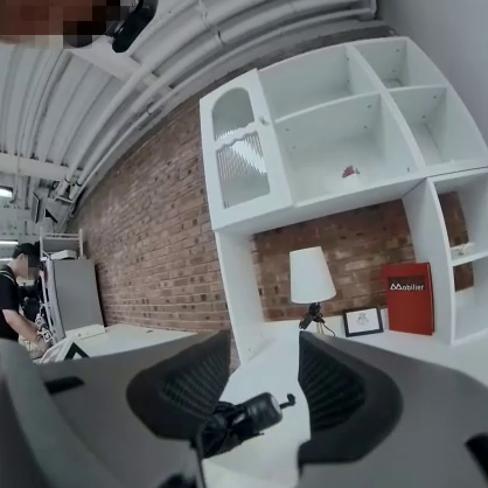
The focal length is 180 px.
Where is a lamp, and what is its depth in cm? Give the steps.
Pixel: (312, 286)
Edges: (290, 290), (335, 288)
Apparent size = sqrt((335 - 290)^2 + (290 - 288)^2) = 45 px
Actual size: about 14.8 cm
Distance from the camera = focal length * actual size / apparent size = 180 * 14.8 / 45 = 59.2 cm
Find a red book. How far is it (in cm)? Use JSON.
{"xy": [408, 283], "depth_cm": 51.6}
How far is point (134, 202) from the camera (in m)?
1.384
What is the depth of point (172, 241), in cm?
116.3
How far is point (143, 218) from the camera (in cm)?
131.8
